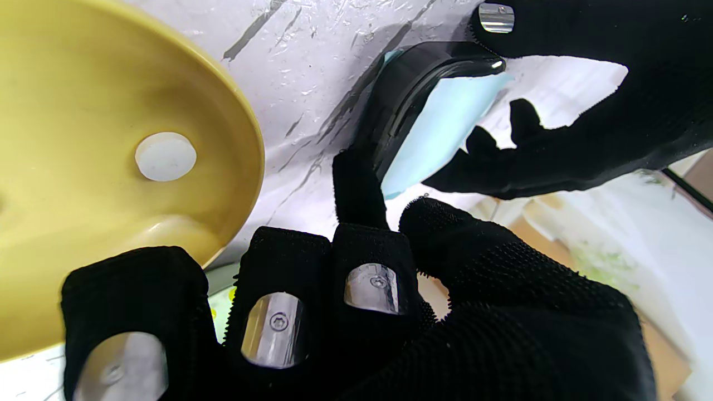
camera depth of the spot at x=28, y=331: 82 millimeters
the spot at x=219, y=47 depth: 73 millimeters
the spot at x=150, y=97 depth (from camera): 66 millimeters
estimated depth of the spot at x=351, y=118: 124 millimeters
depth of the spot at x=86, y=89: 60 millimeters
